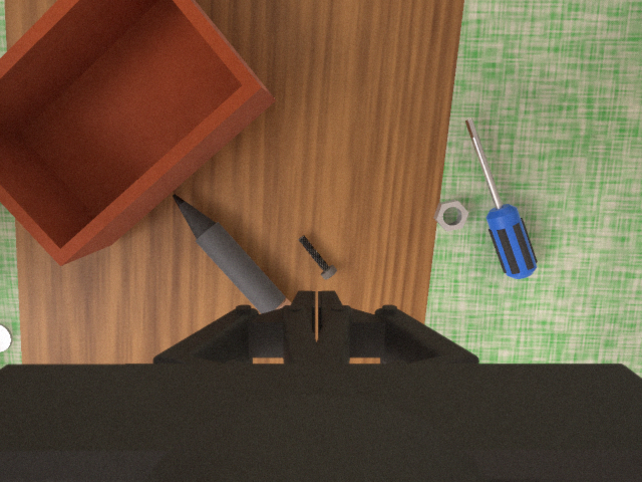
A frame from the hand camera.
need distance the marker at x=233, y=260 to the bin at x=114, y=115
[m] 0.107 metres
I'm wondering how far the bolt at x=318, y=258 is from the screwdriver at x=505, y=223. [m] 0.106 metres
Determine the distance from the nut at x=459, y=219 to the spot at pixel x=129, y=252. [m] 0.198 metres
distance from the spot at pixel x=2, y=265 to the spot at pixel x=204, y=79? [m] 0.171 metres
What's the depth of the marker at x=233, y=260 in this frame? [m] 0.266 metres
